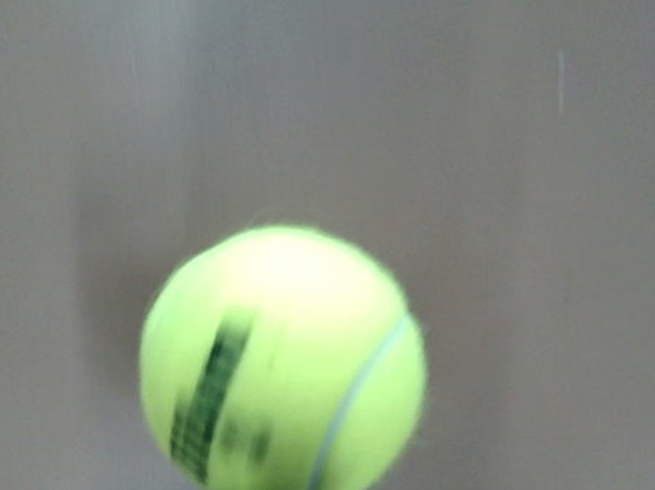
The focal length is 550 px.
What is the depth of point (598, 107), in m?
0.157
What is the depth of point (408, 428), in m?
0.135
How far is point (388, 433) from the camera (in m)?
0.128
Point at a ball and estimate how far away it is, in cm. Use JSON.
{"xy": [284, 354], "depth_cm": 11.9}
